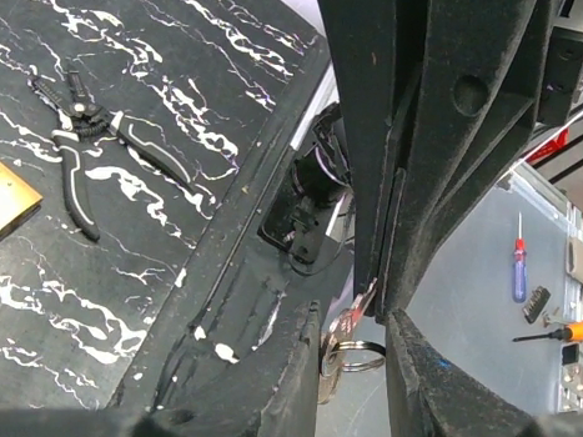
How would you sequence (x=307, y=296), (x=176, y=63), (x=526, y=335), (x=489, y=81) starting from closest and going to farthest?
(x=489, y=81)
(x=307, y=296)
(x=176, y=63)
(x=526, y=335)

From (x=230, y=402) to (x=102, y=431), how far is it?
1.83 inches

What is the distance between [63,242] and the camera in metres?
0.478

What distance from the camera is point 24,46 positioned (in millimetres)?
539

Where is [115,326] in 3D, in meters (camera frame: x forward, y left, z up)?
(0.469, 0.146, -0.091)

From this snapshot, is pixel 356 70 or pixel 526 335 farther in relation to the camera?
pixel 526 335

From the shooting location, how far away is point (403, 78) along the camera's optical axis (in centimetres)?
12.7

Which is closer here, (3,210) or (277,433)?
(277,433)

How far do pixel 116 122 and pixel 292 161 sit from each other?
0.644 ft

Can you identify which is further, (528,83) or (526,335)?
(526,335)

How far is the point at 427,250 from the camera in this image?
16.4cm

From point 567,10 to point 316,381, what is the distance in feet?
0.375

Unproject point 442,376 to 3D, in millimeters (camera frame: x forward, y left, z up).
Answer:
(88, -26, -27)

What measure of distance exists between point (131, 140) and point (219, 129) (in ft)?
0.335

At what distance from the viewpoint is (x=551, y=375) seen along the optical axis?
0.720 metres

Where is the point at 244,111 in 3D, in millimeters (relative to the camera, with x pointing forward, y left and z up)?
(641, 52, 122)

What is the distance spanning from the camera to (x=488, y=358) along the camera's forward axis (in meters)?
0.672

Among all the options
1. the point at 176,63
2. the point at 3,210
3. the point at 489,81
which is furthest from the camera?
the point at 176,63

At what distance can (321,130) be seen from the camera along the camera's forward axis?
0.541 m

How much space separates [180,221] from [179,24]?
0.818ft

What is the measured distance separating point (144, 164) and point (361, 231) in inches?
16.97

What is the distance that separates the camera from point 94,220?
50.0cm

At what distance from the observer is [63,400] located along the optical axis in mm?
427
